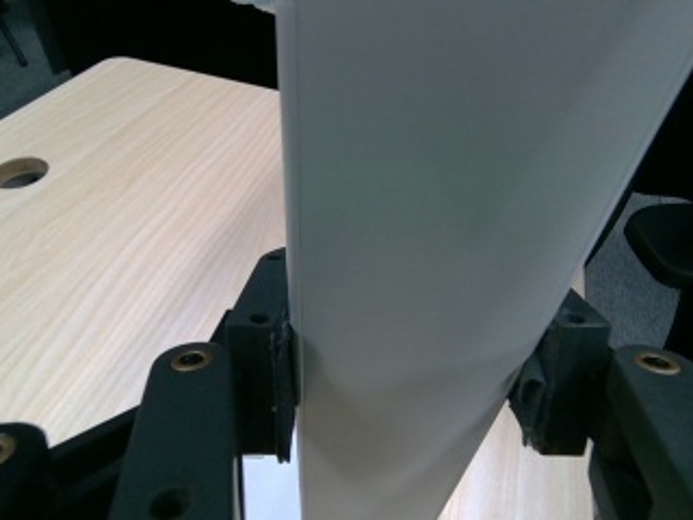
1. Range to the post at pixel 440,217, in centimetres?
6.1 cm from the camera.
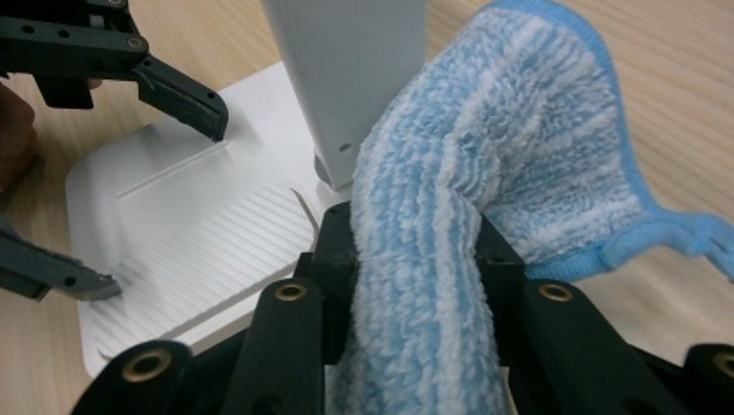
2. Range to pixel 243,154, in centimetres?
17.3 cm from the camera.
